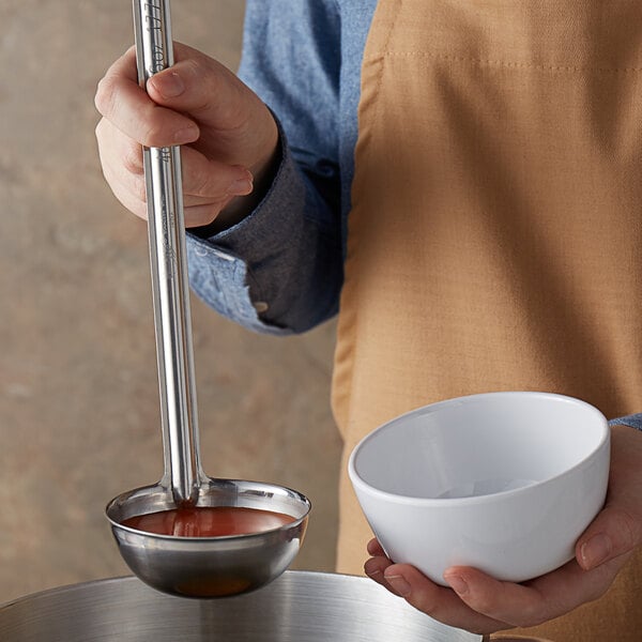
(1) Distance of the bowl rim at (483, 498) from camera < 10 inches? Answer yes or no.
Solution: No.
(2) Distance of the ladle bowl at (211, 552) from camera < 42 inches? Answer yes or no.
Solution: Yes.
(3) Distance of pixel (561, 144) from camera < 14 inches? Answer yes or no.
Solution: No.
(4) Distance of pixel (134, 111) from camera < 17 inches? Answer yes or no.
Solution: No.
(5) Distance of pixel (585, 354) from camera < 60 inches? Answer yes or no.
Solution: Yes.
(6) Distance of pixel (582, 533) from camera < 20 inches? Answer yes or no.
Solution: No.
